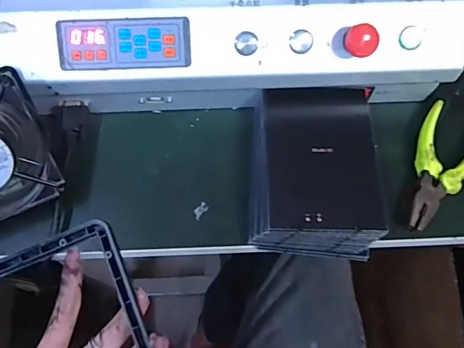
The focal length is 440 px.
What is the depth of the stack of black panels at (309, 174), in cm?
41.8
